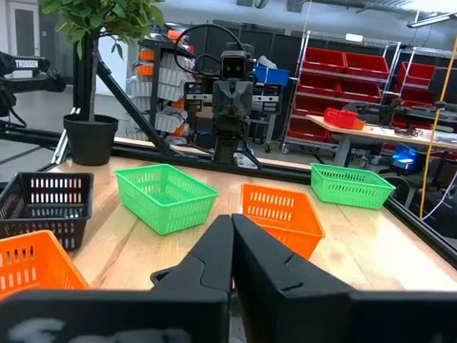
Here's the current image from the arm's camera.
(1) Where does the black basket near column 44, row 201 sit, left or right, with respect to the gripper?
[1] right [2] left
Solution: [2] left
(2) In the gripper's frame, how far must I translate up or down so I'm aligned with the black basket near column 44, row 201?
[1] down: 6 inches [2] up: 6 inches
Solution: [1] down: 6 inches
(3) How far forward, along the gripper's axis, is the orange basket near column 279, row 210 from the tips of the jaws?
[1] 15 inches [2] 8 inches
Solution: [1] 15 inches
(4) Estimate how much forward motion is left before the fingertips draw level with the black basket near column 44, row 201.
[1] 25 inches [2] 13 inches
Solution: [2] 13 inches
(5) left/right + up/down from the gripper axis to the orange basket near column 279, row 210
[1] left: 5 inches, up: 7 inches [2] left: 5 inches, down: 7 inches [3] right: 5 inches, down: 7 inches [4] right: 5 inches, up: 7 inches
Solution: [3] right: 5 inches, down: 7 inches
